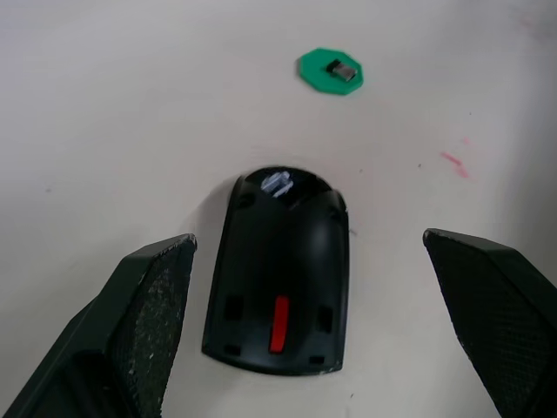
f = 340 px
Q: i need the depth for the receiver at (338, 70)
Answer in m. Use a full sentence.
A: The distance between the lens and the receiver at (338, 70) is 0.237 m.
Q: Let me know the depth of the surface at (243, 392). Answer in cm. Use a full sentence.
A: The depth of the surface at (243, 392) is 13.0 cm.
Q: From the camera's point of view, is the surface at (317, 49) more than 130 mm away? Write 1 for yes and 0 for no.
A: 1
